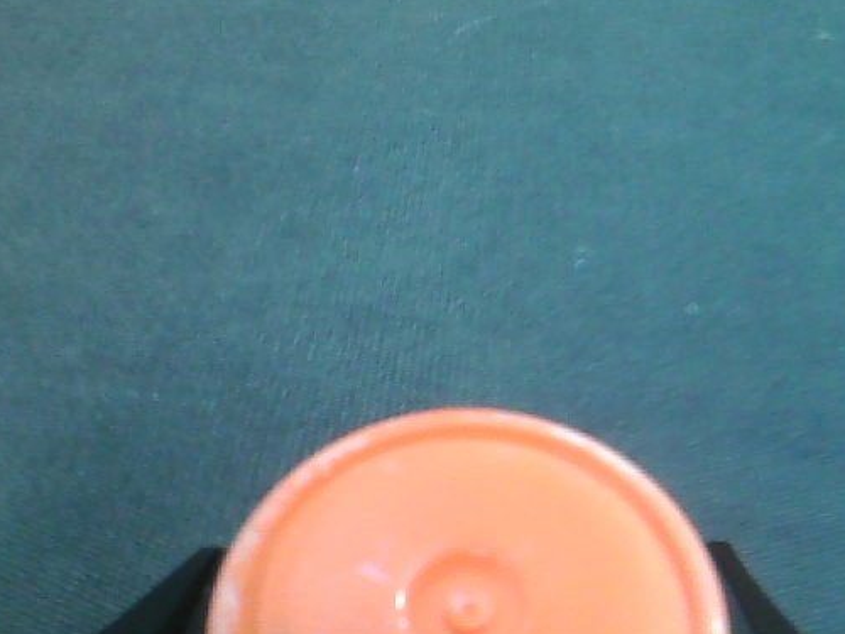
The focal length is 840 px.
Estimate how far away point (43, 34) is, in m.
0.301
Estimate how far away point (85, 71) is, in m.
0.288
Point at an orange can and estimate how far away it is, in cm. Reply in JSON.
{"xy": [467, 611], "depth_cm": 8.0}
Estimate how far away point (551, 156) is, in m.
0.276
